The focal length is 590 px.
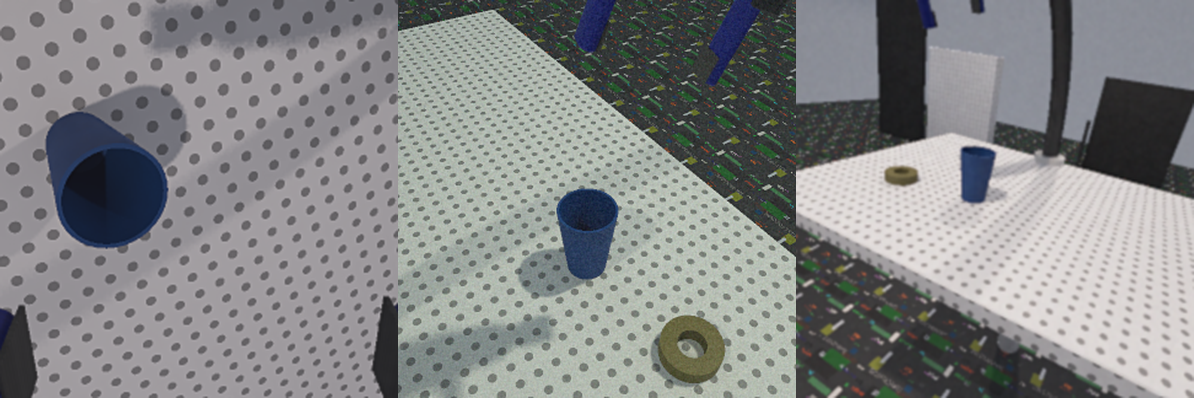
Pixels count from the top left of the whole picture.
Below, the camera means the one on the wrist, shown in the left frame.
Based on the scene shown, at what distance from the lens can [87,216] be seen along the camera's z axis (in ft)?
1.280

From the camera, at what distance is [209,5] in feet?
1.427

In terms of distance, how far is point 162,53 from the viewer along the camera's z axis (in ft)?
1.429

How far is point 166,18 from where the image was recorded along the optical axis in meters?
0.426

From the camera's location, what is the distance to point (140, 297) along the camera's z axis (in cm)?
51.9

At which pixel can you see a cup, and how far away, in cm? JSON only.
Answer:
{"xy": [103, 182], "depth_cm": 42.9}

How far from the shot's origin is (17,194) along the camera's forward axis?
437 millimetres

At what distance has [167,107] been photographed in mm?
455

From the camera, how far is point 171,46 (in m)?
0.437
